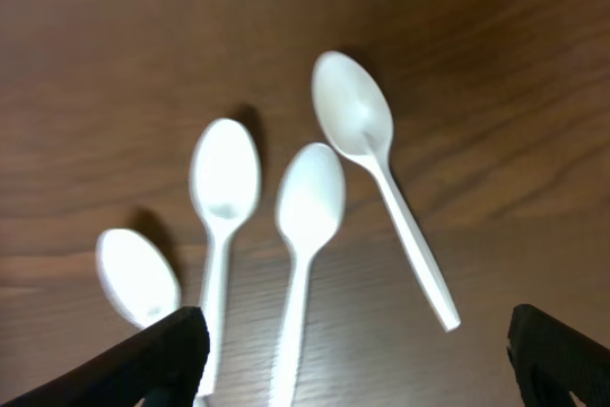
sideways and vertical correction to aim the gripper at the white plastic spoon @ (225,159)? Left by 73 mm / up by 6 mm
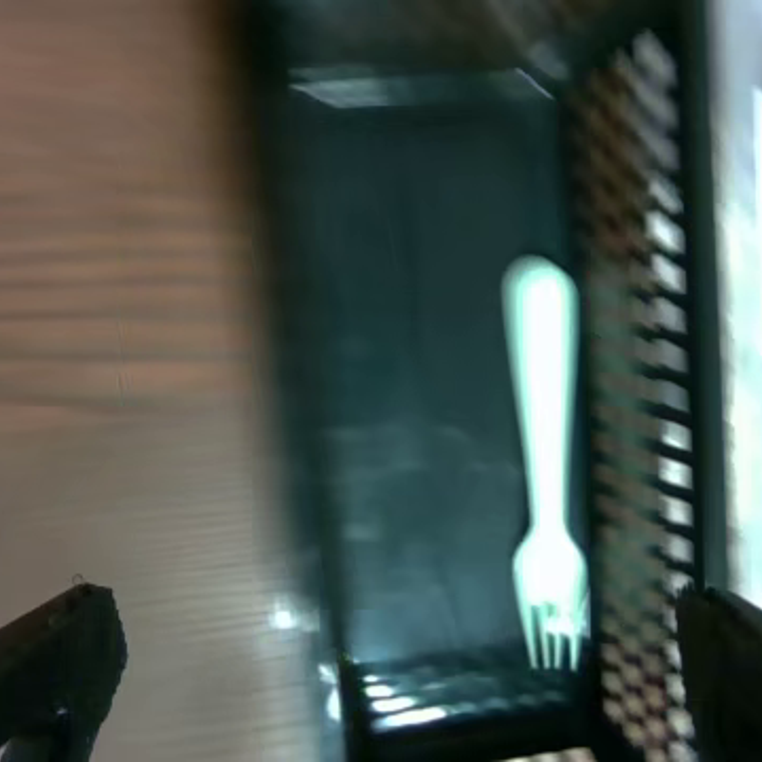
sideways and vertical correction to aim the gripper at the black basket @ (483,128)? Right by 34 mm / up by 45 mm
